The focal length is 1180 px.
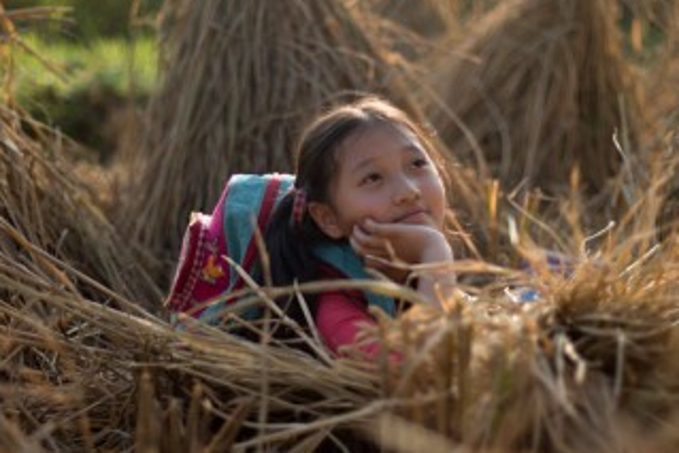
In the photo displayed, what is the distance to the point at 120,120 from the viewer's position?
14.3 ft

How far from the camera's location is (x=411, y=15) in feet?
16.5

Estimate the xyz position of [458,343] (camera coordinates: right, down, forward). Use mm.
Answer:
(151, 149, 1500)

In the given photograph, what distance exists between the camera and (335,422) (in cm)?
154

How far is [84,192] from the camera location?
2731 mm

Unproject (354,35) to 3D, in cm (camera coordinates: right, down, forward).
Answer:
(4, -52, 324)

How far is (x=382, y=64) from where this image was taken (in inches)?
126

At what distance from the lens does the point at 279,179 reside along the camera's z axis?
2.37 meters

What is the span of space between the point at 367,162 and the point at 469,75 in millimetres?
1765

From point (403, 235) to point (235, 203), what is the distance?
41 centimetres

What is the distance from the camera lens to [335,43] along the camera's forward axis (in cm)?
318

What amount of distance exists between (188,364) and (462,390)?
0.56m

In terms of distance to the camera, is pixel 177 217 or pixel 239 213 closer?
pixel 239 213

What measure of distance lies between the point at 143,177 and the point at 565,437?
1.91m

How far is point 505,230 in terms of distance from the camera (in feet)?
9.19

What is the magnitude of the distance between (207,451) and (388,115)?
0.89 metres

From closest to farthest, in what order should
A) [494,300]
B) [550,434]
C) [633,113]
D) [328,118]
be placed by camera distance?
[550,434], [494,300], [328,118], [633,113]

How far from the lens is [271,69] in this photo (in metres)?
3.12

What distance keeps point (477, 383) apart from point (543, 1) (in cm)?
255

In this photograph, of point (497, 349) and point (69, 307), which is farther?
point (69, 307)

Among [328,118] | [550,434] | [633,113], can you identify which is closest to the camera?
[550,434]

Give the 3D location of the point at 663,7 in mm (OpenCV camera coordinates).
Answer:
(1089, -738, 3998)
